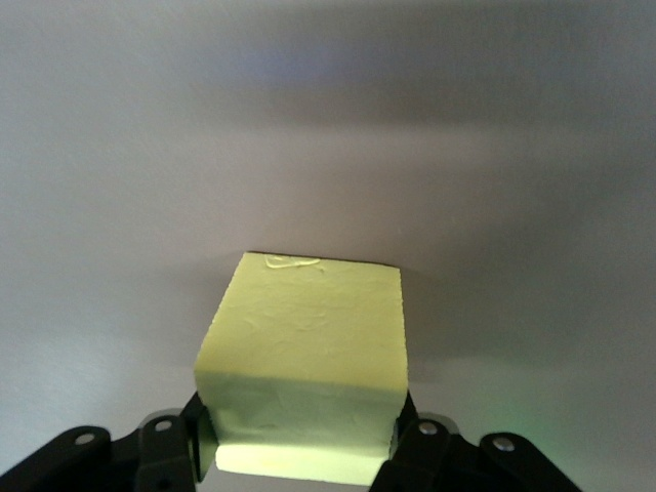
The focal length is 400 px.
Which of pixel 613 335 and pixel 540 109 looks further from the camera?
pixel 613 335

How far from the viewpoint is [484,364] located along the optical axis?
184 millimetres

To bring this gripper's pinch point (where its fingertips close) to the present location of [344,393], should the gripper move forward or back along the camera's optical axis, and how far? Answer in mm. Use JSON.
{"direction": "back", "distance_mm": 51}

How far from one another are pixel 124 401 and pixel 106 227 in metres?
0.12

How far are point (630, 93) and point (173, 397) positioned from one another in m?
0.24

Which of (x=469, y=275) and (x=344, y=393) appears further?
(x=469, y=275)

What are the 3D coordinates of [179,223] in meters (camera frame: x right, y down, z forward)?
(-0.060, -0.010, 0.156)

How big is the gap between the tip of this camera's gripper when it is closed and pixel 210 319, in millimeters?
58

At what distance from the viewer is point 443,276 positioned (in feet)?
0.52

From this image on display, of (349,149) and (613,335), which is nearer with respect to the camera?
(349,149)

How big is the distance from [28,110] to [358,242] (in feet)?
0.41

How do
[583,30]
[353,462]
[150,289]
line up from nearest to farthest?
[583,30]
[353,462]
[150,289]

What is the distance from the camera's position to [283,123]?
0.13 metres

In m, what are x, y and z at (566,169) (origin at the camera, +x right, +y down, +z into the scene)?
(0.077, -0.027, 0.130)

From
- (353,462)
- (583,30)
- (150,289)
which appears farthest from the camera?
(150,289)

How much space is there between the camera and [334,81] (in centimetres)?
12.2

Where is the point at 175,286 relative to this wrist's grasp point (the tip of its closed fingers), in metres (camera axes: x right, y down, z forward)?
(-0.058, -0.046, 0.011)

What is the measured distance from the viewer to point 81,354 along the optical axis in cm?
20.9

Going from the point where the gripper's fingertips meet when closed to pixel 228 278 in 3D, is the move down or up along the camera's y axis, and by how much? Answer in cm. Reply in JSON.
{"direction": "up", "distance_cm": 5.0}

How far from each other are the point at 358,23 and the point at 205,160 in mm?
68

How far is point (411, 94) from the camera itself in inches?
4.78

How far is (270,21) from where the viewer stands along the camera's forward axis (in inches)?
4.50

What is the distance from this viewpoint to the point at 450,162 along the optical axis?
132mm

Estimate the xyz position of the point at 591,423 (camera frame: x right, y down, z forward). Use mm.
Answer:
(132, 88, 200)

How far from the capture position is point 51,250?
171 millimetres

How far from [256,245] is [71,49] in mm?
87

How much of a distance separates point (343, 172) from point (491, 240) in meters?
0.06
